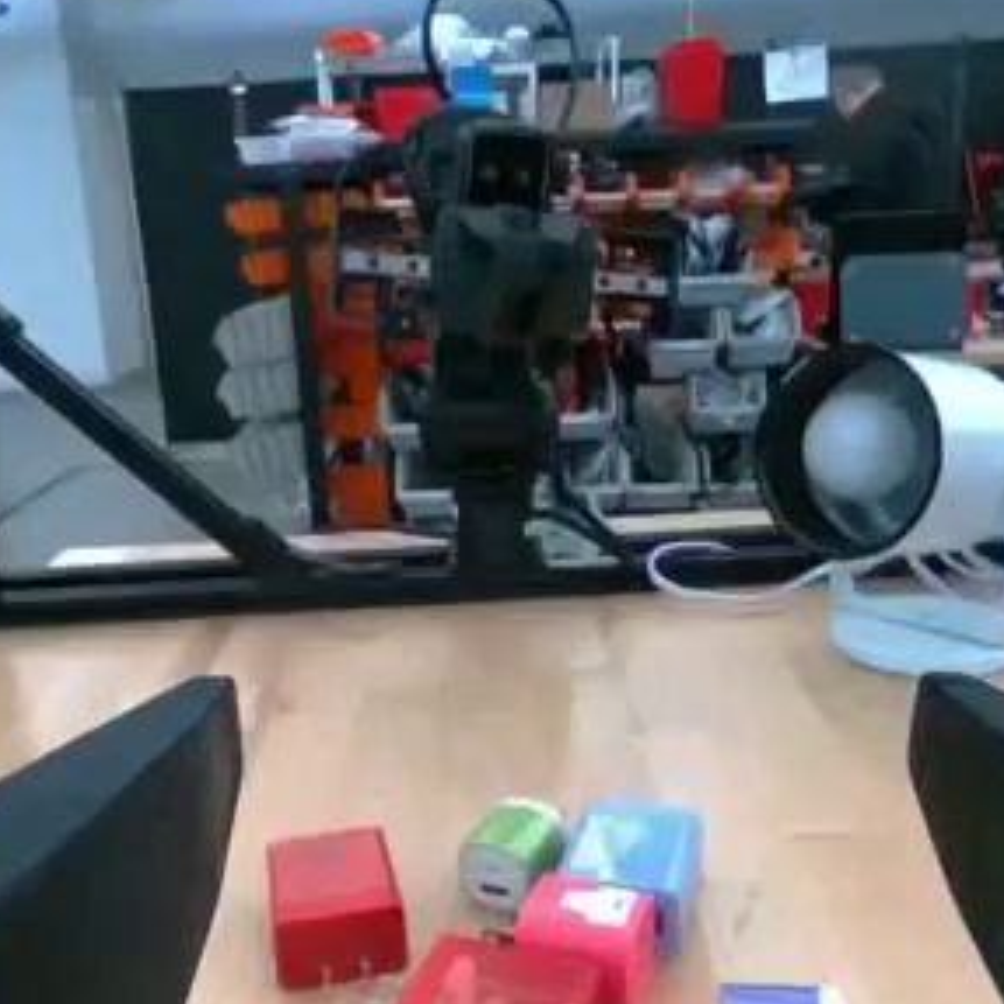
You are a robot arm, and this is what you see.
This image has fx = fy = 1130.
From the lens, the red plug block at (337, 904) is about 384 millimetres away.
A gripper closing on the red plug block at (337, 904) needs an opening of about 42 millimetres.
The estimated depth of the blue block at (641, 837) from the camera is 409 millimetres.
